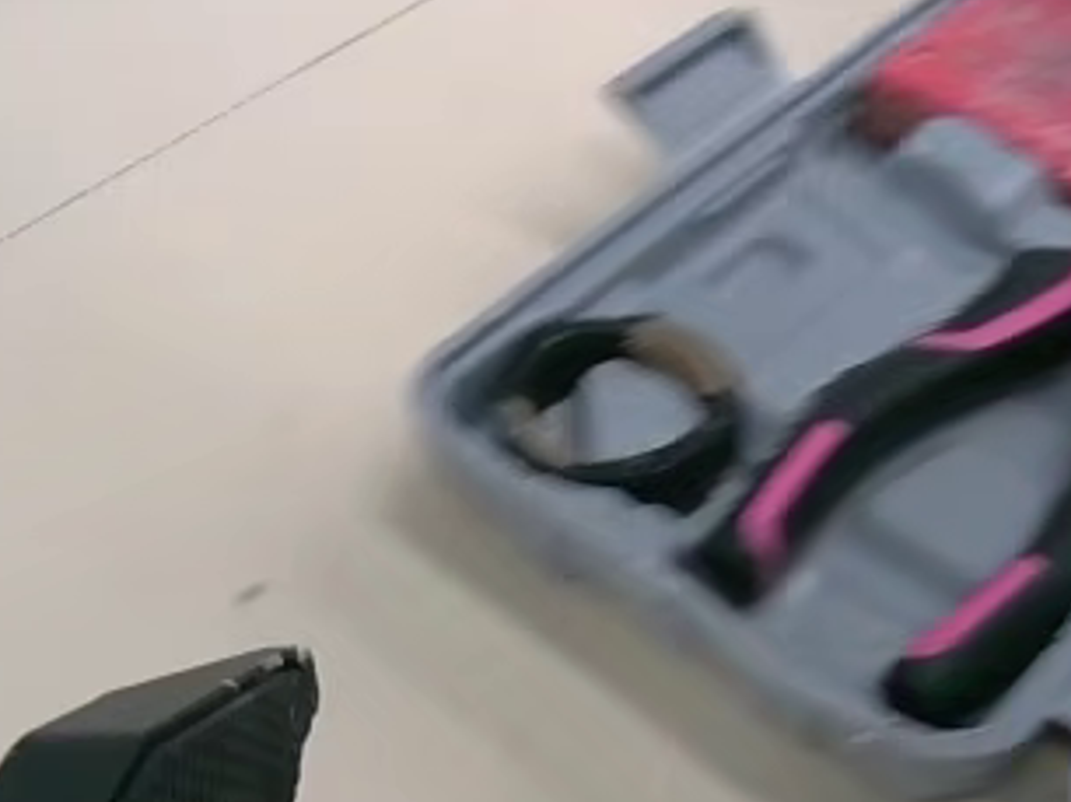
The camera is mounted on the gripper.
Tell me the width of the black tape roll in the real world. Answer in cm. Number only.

4.4

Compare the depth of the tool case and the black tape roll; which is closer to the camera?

black tape roll

